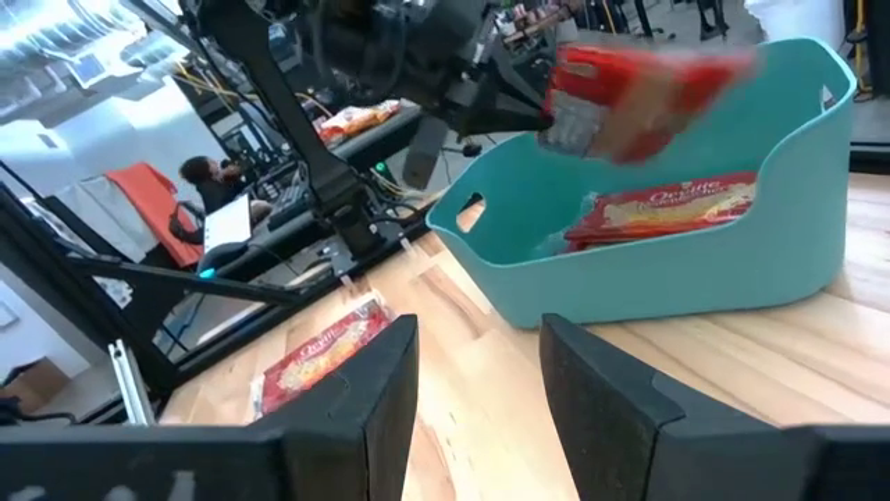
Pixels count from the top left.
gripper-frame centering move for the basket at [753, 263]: 17.8 cm right, 4.5 cm down
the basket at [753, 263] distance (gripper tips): 23.8 cm
